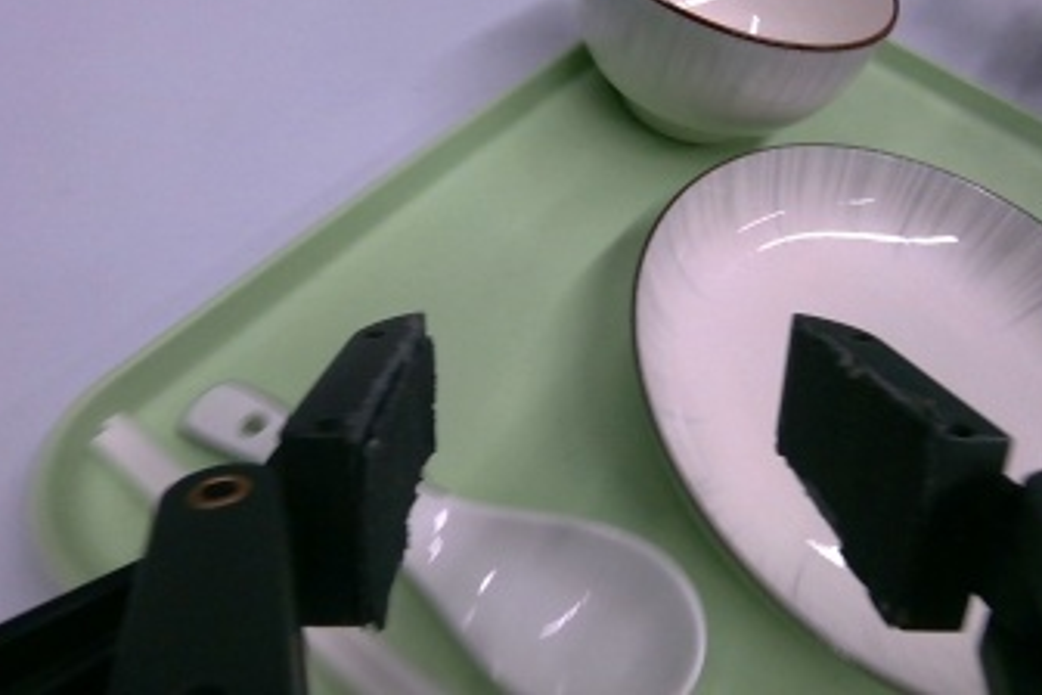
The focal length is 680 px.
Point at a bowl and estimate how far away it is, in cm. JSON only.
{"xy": [733, 35], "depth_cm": 20.5}
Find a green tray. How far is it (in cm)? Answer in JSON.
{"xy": [491, 237], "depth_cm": 23.0}
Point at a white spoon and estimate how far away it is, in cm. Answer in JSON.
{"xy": [565, 600], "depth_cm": 16.7}
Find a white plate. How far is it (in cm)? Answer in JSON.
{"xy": [838, 234], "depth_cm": 26.0}
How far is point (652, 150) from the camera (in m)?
0.270
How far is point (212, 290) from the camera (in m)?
0.201
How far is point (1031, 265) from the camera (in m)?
0.253
